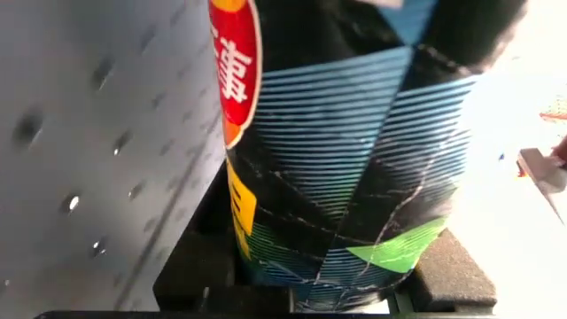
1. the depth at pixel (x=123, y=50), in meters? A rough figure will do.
Around 0.08 m
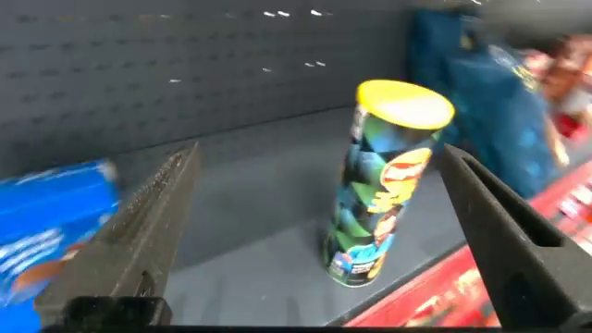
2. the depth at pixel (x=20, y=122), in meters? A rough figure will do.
Around 0.31 m
